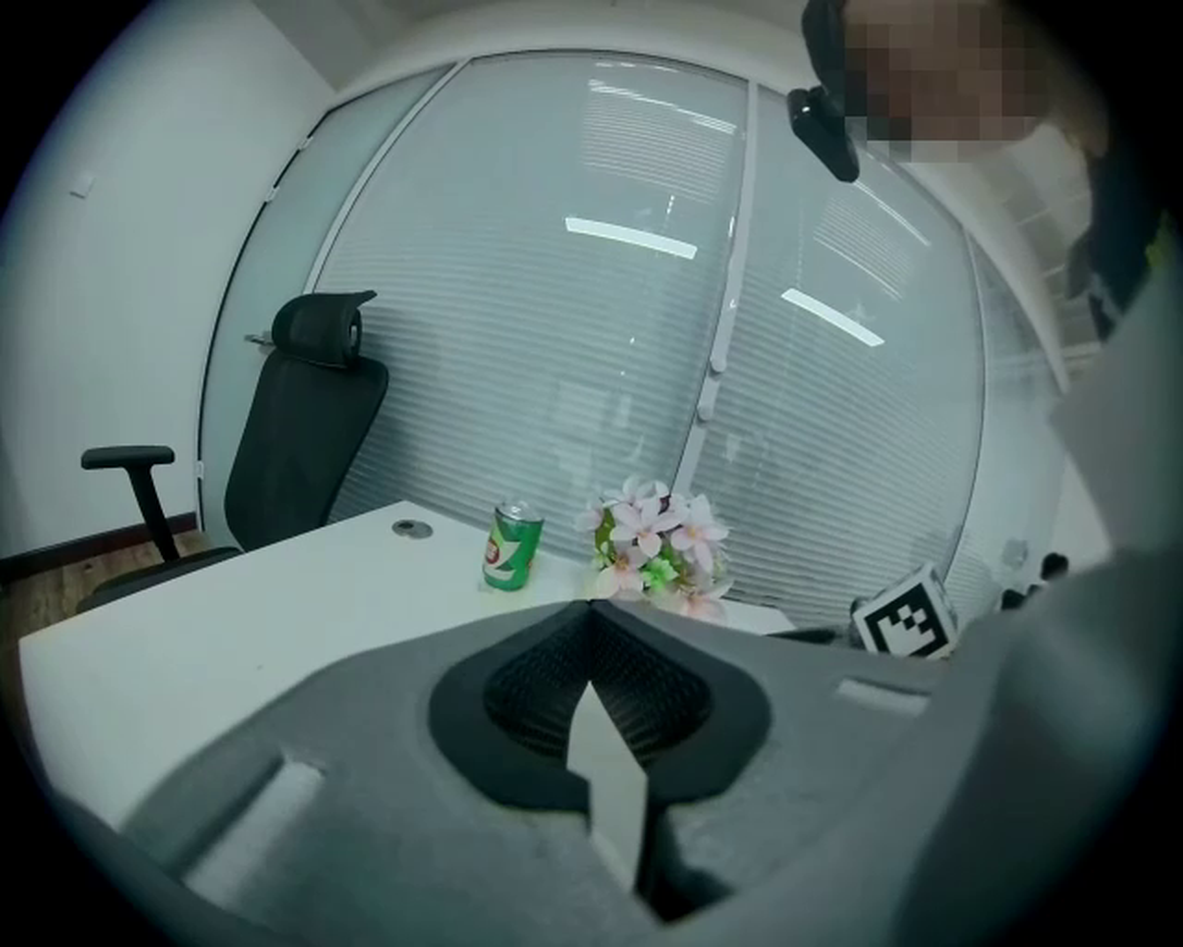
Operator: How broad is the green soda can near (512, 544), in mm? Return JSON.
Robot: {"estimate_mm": 58}
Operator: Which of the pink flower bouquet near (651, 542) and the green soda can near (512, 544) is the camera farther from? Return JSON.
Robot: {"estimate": "green soda can"}
